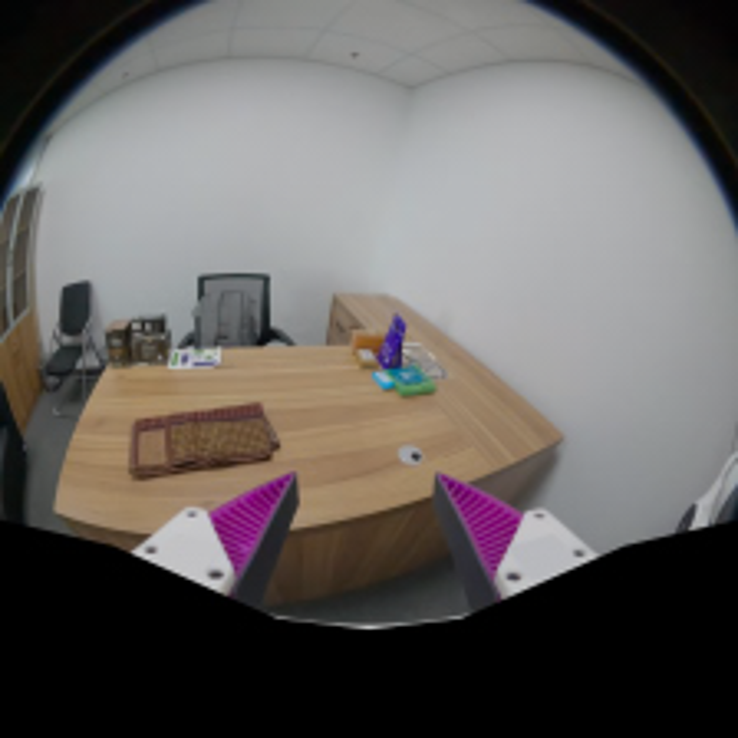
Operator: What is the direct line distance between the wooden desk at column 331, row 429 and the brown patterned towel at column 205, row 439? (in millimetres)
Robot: Roughly 318 mm.
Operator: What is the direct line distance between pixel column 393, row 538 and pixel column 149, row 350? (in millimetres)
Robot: Roughly 939 mm.
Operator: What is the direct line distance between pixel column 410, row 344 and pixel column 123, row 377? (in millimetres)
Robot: Roughly 1192 mm.
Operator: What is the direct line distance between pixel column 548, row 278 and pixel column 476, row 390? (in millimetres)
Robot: Roughly 579 mm.
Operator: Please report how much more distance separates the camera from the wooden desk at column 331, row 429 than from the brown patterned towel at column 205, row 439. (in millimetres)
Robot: by 164 mm
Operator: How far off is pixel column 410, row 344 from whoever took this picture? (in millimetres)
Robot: About 1323 mm.
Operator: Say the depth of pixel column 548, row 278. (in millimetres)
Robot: Looks like 1001 mm.
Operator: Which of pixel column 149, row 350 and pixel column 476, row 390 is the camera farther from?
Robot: Pixel column 476, row 390, I'd say.
